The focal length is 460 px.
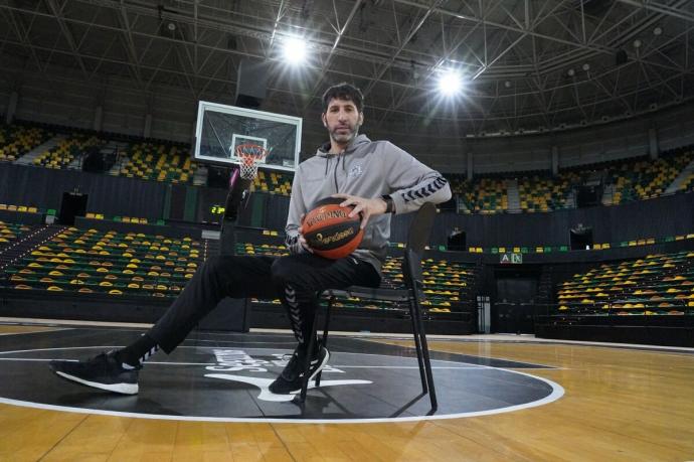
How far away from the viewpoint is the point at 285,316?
1202cm

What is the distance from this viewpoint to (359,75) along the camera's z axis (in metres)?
16.7

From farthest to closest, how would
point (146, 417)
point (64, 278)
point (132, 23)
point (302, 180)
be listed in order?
1. point (132, 23)
2. point (64, 278)
3. point (302, 180)
4. point (146, 417)

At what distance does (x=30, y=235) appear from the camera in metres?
13.6

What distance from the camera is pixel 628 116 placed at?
59.9 feet

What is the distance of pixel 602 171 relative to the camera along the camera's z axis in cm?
1906

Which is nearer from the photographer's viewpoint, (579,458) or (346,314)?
(579,458)

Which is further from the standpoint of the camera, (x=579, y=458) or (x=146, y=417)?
(x=146, y=417)

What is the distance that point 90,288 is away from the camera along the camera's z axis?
1127cm

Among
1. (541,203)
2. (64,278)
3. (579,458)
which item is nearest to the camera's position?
(579,458)

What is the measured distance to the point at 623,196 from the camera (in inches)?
690

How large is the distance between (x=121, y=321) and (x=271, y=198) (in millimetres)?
7999

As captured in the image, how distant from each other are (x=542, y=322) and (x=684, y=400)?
37.6ft

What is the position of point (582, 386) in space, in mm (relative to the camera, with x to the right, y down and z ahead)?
(1471, 966, 2875)

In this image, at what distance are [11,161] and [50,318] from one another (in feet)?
28.2

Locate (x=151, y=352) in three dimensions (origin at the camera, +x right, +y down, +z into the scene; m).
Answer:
(-0.82, 0.51, 1.93)

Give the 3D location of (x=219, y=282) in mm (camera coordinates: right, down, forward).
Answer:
(-578, 233, 2096)

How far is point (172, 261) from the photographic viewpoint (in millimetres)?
13570

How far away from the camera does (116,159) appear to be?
58.5 ft

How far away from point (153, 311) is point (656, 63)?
676 inches

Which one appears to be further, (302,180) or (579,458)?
(302,180)

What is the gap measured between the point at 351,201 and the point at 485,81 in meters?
17.0

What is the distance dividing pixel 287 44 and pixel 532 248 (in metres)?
11.7
